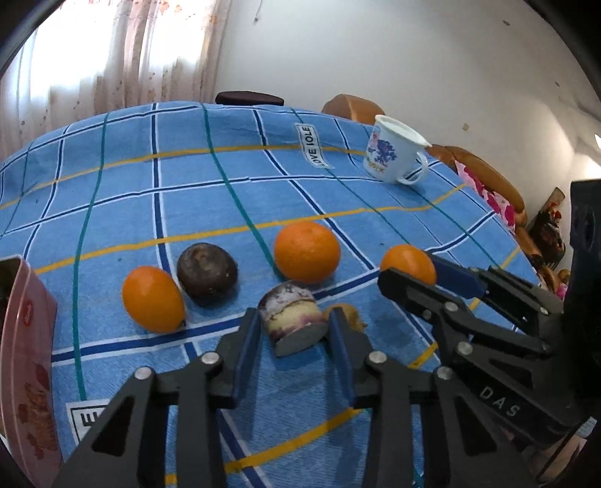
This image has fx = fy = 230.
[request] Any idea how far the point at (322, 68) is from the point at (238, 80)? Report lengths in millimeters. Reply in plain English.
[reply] The point at (322, 68) and the point at (238, 80) sit about 855 millimeters from each other.
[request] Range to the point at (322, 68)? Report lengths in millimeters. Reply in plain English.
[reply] Looking through the camera, the point at (322, 68) is about 1680 millimeters away.
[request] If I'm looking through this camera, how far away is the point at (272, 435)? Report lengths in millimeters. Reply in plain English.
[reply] Along the camera's viewing axis, the point at (272, 435) is 91 millimeters out.
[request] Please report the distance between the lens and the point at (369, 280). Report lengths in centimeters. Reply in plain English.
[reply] The camera sees the point at (369, 280) at a depth of 18.0 centimeters.
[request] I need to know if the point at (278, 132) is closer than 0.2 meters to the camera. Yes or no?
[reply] No.
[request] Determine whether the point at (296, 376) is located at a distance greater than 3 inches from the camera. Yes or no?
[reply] Yes.
